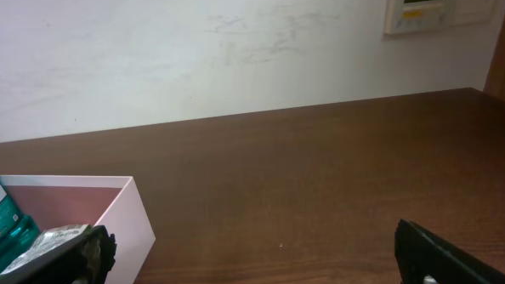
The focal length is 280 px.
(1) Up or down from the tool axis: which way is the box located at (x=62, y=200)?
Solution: down
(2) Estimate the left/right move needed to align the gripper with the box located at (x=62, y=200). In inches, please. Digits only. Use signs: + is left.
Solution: 8.4
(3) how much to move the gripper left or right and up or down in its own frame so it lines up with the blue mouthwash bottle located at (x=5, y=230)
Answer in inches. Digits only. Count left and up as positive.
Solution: [10.2, -5.7]
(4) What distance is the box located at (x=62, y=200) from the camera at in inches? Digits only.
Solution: 12.7
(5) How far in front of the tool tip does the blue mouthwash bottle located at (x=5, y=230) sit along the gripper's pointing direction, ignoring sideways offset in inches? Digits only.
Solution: 6.1
